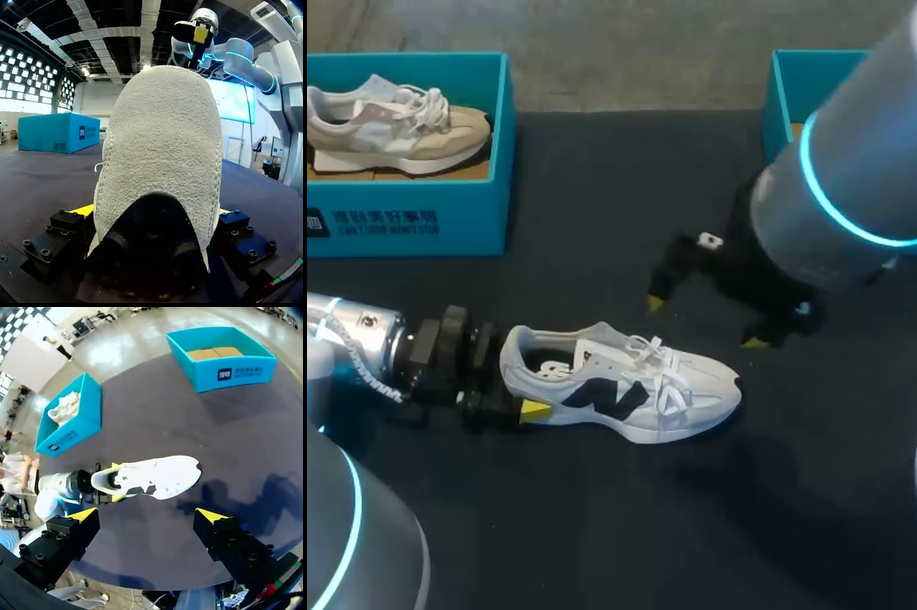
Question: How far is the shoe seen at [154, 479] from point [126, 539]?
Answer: Just about 23.8 cm.

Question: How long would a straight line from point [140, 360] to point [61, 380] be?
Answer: Around 287.2 cm, point to point.

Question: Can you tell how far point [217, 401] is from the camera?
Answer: That's 38.5 cm.

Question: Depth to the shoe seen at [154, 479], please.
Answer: Its depth is about 31.3 cm.

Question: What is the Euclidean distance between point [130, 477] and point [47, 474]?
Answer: My estimate is 62.6 cm.

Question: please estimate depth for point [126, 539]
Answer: Approximately 37.0 cm.

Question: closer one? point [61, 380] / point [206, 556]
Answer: Point [206, 556], it seems.

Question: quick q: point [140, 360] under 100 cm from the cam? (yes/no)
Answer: No.

